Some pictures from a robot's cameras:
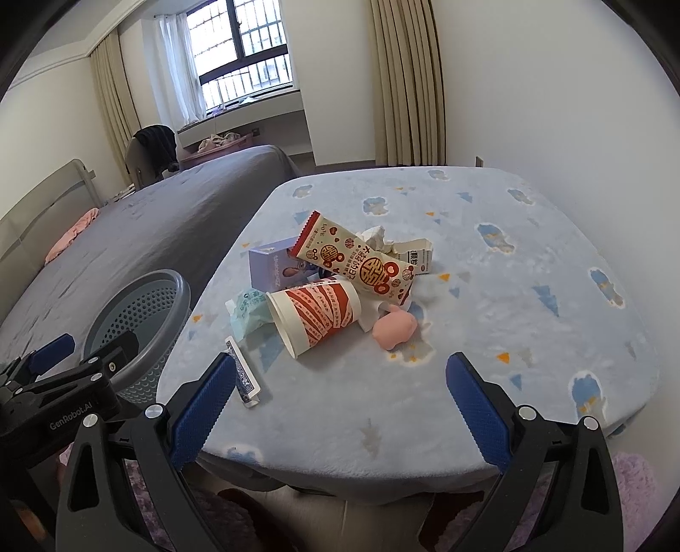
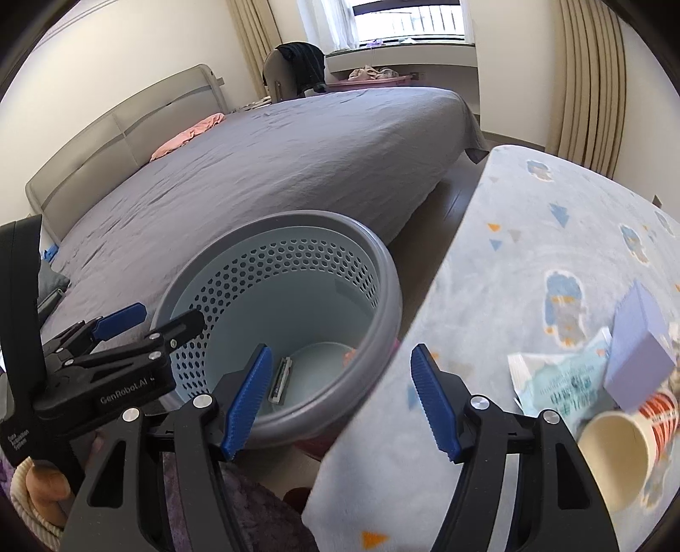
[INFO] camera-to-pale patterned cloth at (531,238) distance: 0.228 m
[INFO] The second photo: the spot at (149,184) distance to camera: 0.757 m
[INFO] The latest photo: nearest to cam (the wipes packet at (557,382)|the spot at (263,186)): the wipes packet at (557,382)
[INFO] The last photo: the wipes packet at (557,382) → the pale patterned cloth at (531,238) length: 0.183 m
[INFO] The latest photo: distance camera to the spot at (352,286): 0.333 m
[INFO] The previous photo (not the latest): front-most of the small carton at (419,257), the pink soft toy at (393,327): the pink soft toy
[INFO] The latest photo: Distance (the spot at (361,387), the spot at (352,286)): 0.182 m
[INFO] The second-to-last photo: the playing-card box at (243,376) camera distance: 0.242 m
